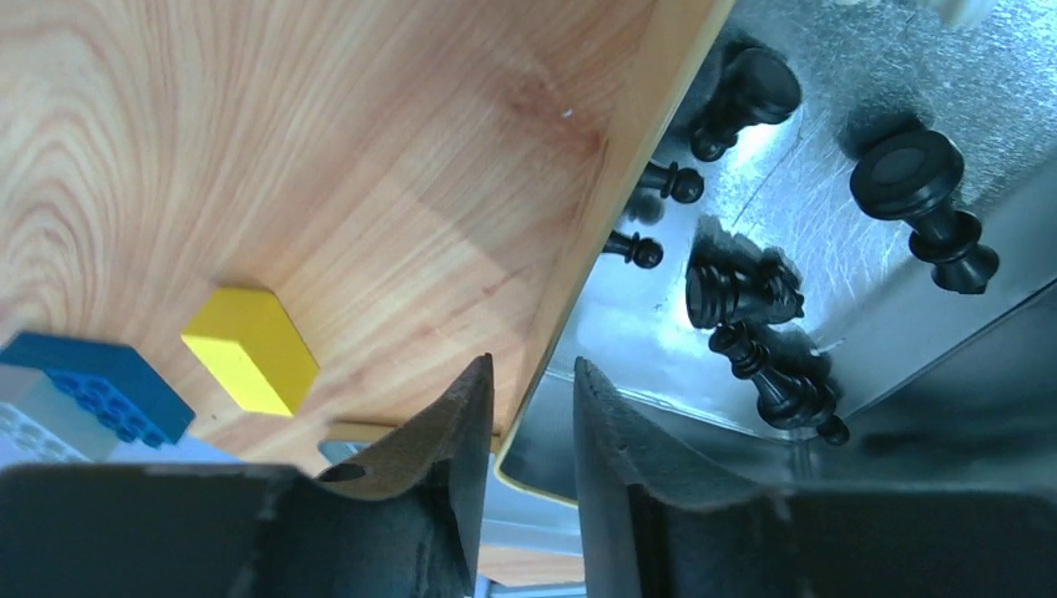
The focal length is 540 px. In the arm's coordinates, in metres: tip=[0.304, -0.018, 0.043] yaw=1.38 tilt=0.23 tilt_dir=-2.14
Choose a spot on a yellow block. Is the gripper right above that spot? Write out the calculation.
Yellow block: at (239, 335)
Going straight down, the gripper lands at: (552, 299)
Gap right in the picture ~ -0.108 m
Gap up in the picture ~ -0.026 m
Picture right, in the arm's axes = (cos(yaw), sin(yaw)) = (cos(1.38), sin(1.38)) = (0.190, 0.982)
Picture up, in the arm's axes = (-sin(yaw), cos(yaw)) = (-0.982, 0.190)
Move = gap right * picture right + gap up * picture up = -0.108 * (0.190, 0.982) + (-0.026) * (-0.982, 0.190) = (0.005, -0.111) m
New position = tip + move = (0.304, -0.018) + (0.005, -0.111) = (0.309, -0.129) m
Length of the move = sqrt(0.005**2 + (-0.111)**2) = 0.111 m
Lined up (within 0.02 m)? 0.111 >= 0.02, so no
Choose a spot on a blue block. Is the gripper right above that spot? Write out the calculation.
Blue block: at (100, 373)
Going straight down, the gripper lands at: (552, 299)
Gap right in the picture ~ -0.208 m
Gap up in the picture ~ -0.084 m
Picture right, in the arm's axes = (cos(yaw), sin(yaw)) = (cos(1.38), sin(1.38)) = (0.190, 0.982)
Picture up, in the arm's axes = (-sin(yaw), cos(yaw)) = (-0.982, 0.190)
Move = gap right * picture right + gap up * picture up = -0.208 * (0.190, 0.982) + (-0.084) * (-0.982, 0.190) = (0.043, -0.220) m
New position = tip + move = (0.304, -0.018) + (0.043, -0.220) = (0.347, -0.238) m
Length of the move = sqrt(0.043**2 + (-0.220)**2) = 0.224 m
Lined up (within 0.02 m)? 0.224 >= 0.02, so no
